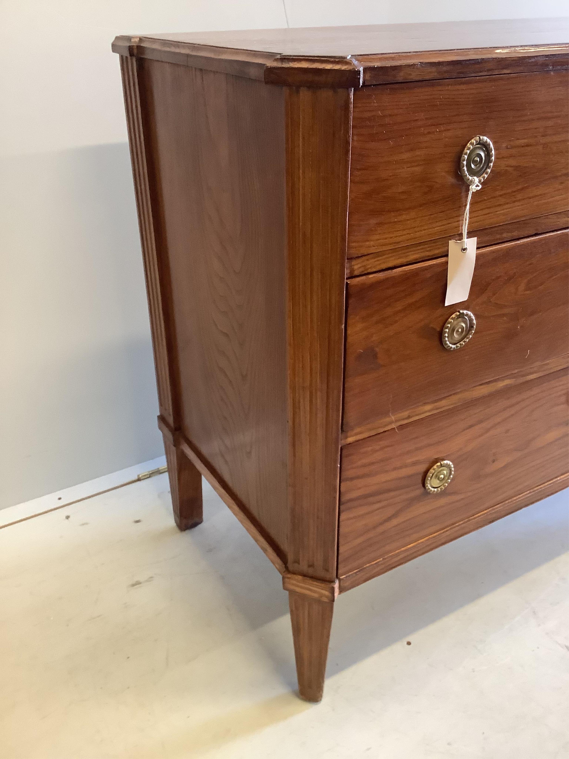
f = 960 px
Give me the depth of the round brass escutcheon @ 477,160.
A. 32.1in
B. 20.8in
A
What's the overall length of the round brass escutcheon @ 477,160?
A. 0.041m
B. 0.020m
A
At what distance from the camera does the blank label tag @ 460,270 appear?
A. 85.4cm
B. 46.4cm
A
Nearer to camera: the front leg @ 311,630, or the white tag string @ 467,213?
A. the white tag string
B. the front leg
A
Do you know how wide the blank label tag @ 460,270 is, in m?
0.022m
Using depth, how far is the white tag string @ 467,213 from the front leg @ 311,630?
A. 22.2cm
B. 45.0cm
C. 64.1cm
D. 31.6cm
B
